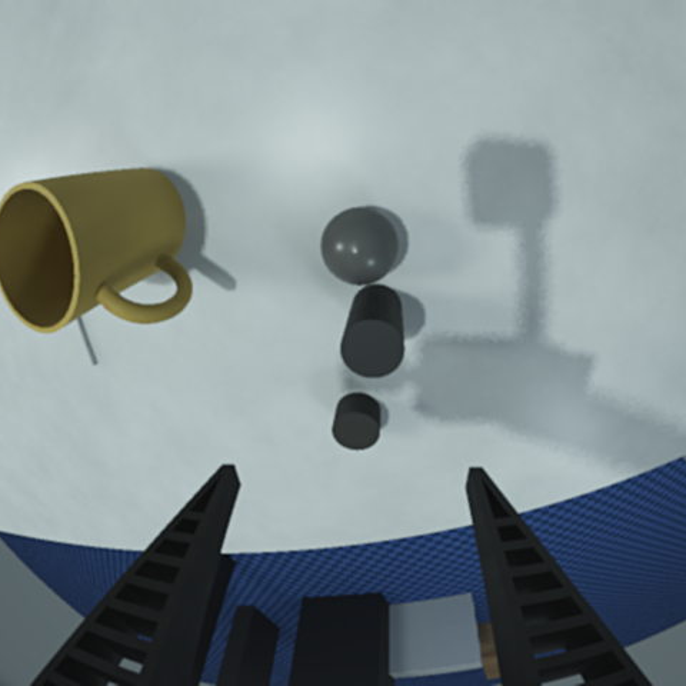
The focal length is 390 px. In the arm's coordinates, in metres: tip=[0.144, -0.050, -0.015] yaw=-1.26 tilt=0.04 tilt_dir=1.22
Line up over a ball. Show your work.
Ball: pixel (359, 246)
Where the gripper would land: (363, 372)
Gap right in the picture ≈ -0.003 m
Gap up in the picture ≈ 0.060 m
Picture right, in the arm's axes = (cos(yaw), sin(yaw)) = (cos(-1.26), sin(-1.26)) = (0.306, -0.952)
Picture up, in the arm's axes = (-sin(yaw), cos(yaw)) = (0.952, 0.306)
Move = gap right × picture right + gap up × picture up = -0.003 × (0.306, -0.952) + 0.060 × (0.952, 0.306) = (0.056, 0.021) m
New position = tip + move = (0.144, -0.050) + (0.056, 0.021) = (0.200, -0.029) m
Length of the move = √(0.056² + 0.021²) = 0.060 m
Lined up already (within 0.02 m)? 0.060 ≥ 0.02, so no
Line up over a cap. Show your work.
Cap: pixel (356, 422)
Where the gripper would land: (363, 372)
Gap right in the picture ≈ -0.008 m
Gap up in the picture ≈ -0.057 m
Picture right, in the arm's axes = (cos(yaw), sin(yaw)) = (cos(-1.26), sin(-1.26)) = (0.306, -0.952)
Picture up, in the arm's axes = (-sin(yaw), cos(yaw)) = (0.952, 0.306)
Move = gap right × picture right + gap up × picture up = -0.008 × (0.306, -0.952) + (-0.057) × (0.952, 0.306) = (-0.057, -0.010) m
New position = tip + move = (0.144, -0.050) + (-0.057, -0.010) = (0.087, -0.060) m
Length of the move = √((-0.057)² + (-0.010)²) = 0.058 m
Lined up already (within 0.02 m)? 0.058 ≥ 0.02, so no
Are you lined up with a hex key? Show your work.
Hex key: pixel (86, 342)
Where the gripper would land: (363, 372)
Gap right in the picture ≈ -0.235 m
Gap up in the picture ≈ -0.014 m (measured in the arm's xy plane; from this camera angle, the point appears above the landing spot)
Picture right, in the arm's axes = (cos(yaw), sin(yaw)) = (cos(-1.26), sin(-1.26)) = (0.306, -0.952)
Picture up, in the arm's axes = (-sin(yaw), cos(yaw)) = (0.952, 0.306)
Move = gap right × picture right + gap up × picture up = -0.235 × (0.306, -0.952) + (-0.014) × (0.952, 0.306) = (-0.085, 0.219) m
New position = tip + move = (0.144, -0.050) + (-0.085, 0.219) = (0.059, 0.169) m
Length of the move = √((-0.085)² + 0.219²) = 0.235 m
Lined up (within 0.02 m)? 0.235 ≥ 0.02, so no
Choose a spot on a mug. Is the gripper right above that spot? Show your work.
Mug: pixel (105, 242)
Where the gripper would land: (363, 372)
Gap right in the picture ≈ -0.119 m
Gap up in the picture ≈ 0.075 m
Picture right, in the arm's axes = (cos(yaw), sin(yaw)) = (cos(-1.26), sin(-1.26)) = (0.306, -0.952)
Picture up, in the arm's axes = (-sin(yaw), cos(yaw)) = (0.952, 0.306)
Move = gap right × picture right + gap up × picture up = -0.119 × (0.306, -0.952) + 0.075 × (0.952, 0.306) = (0.035, 0.136) m
New position = tip + move = (0.144, -0.050) + (0.035, 0.136) = (0.179, 0.086) m
Length of the move = √(0.035² + 0.136²) = 0.140 m
Lined up (within 0.02 m)? 0.140 ≥ 0.02, so no
